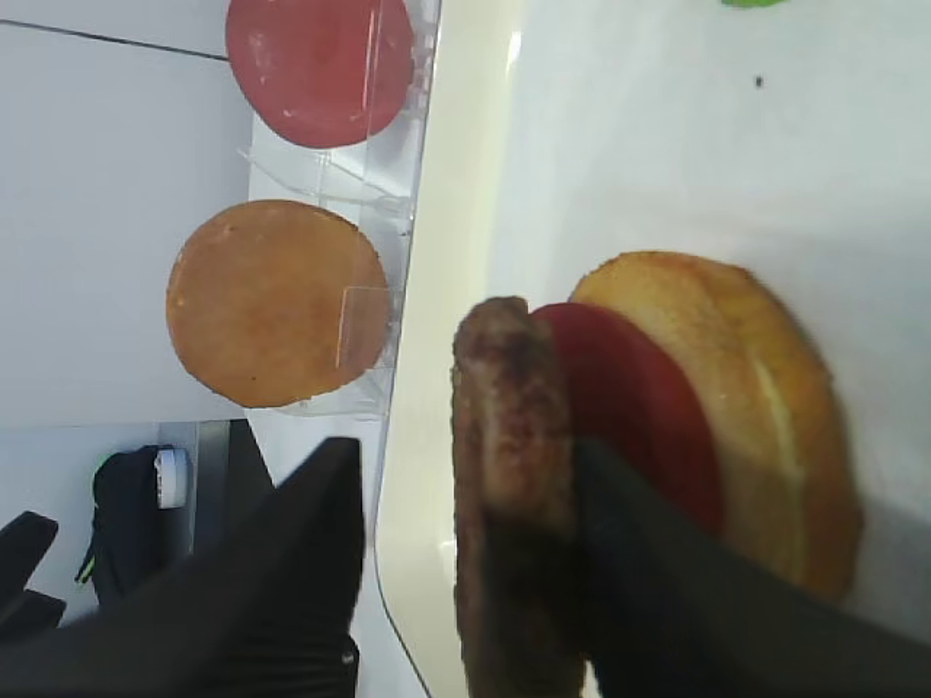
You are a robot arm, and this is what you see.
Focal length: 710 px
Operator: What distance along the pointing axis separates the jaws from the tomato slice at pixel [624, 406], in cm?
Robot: Roughly 2.0 centimetres.
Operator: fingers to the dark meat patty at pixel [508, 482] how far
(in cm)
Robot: 1.6 centimetres away.
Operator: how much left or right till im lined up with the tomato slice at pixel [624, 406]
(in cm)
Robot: Roughly 3.1 centimetres to the right for the tomato slice at pixel [624, 406].
